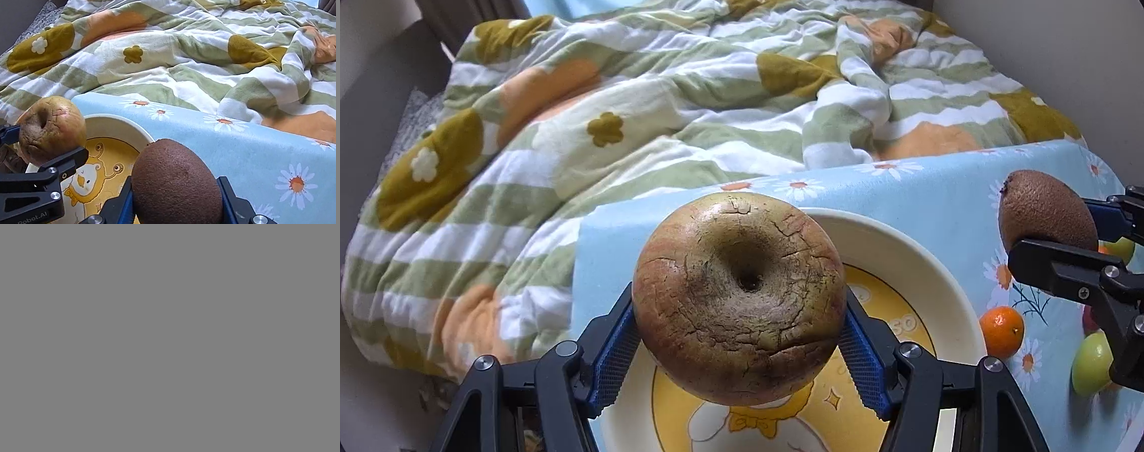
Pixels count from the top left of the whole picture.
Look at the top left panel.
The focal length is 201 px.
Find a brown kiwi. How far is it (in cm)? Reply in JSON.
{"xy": [177, 196], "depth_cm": 9.1}
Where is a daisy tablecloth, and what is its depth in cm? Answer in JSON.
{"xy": [305, 157], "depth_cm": 20.8}
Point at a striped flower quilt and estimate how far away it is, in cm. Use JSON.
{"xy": [191, 56], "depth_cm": 58.4}
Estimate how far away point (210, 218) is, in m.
0.089
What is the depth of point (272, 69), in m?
0.419
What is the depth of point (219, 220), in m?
0.093
